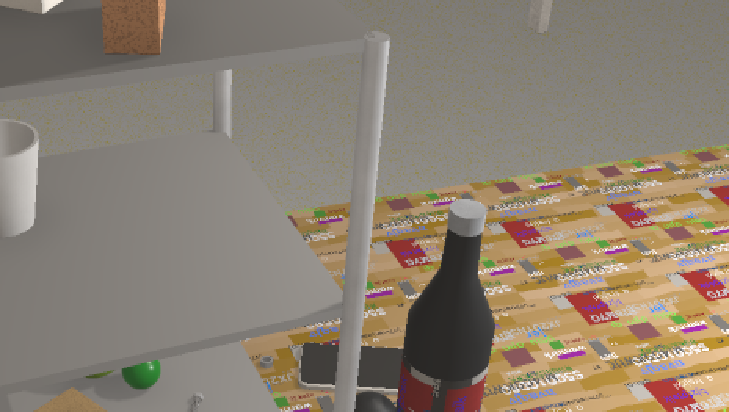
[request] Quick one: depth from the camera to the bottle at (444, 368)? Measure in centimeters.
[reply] The camera is separated from the bottle at (444, 368) by 94.2 centimeters.
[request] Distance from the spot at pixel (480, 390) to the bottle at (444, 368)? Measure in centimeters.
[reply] Taking depth into account, the bottle at (444, 368) and the spot at pixel (480, 390) are 5.4 centimeters apart.
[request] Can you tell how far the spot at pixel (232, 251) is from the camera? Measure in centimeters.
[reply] Measured from the camera, the spot at pixel (232, 251) is 93.1 centimeters away.
